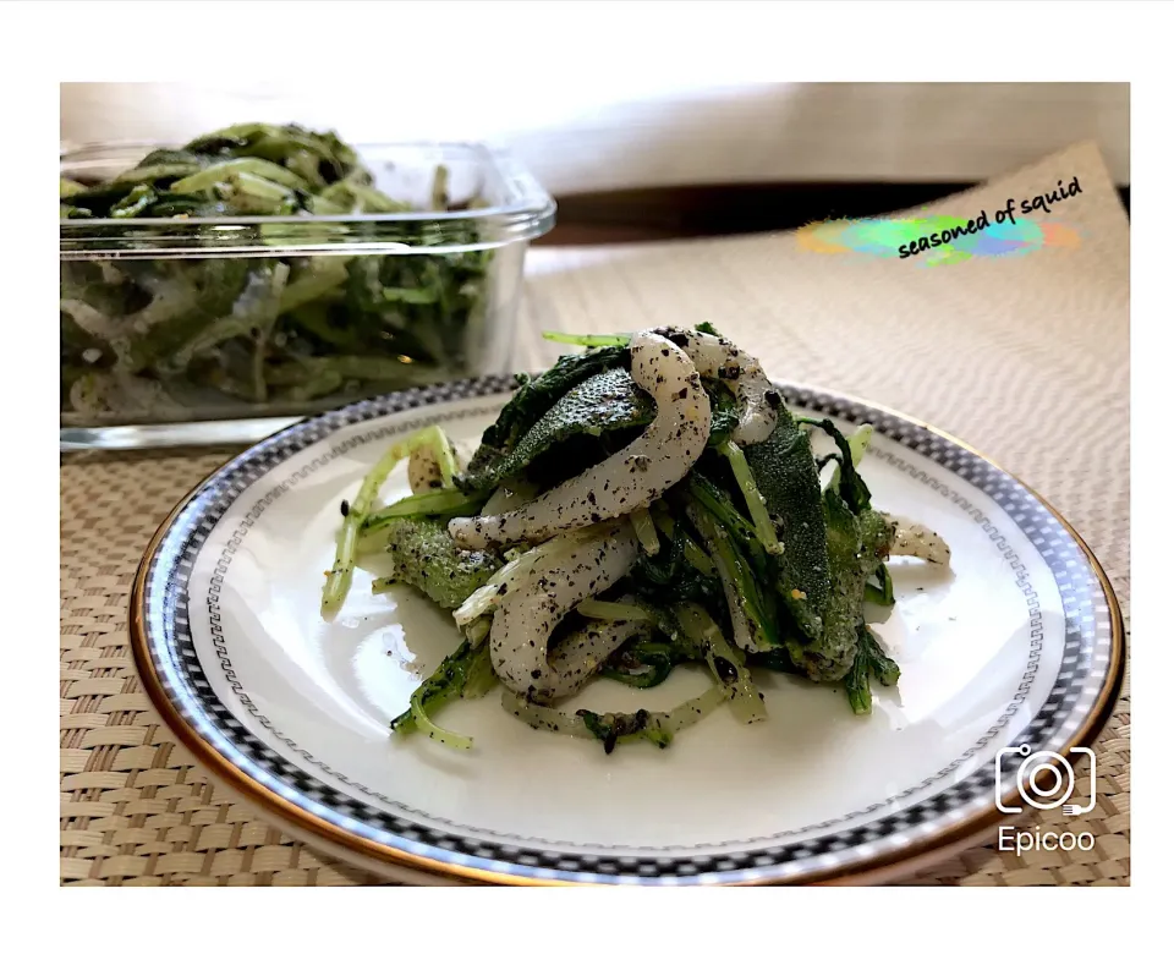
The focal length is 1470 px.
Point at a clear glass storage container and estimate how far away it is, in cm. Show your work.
Position in the image: (287, 301)
Edges: (64, 352), (552, 224)
Size in the image = sqrt((552 - 64)^2 + (352 - 224)^2) = 505 px
Real size: about 12.0 cm
Depth = focal length * real size / size in the image = 1470 * 12.0 / 505 = 34.9 cm
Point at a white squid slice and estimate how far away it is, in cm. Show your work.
Position in the image: (623, 466)
Edges: (476, 549), (703, 388)
Size in the image = sqrt((703 - 476)^2 + (549 - 388)^2) = 278 px
Real size: about 5.0 cm
Depth = focal length * real size / size in the image = 1470 * 5.0 / 278 = 26.4 cm
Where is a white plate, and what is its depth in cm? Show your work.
Position in the image: (638, 796)
Edges: (140, 664), (1108, 701)
Size in the image = sqrt((1108 - 140)^2 + (701 - 664)^2) = 969 px
Real size: about 16.9 cm
Depth = focal length * real size / size in the image = 1470 * 16.9 / 969 = 25.6 cm
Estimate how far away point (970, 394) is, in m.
0.381
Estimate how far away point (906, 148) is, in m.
0.399
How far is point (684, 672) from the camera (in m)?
0.270
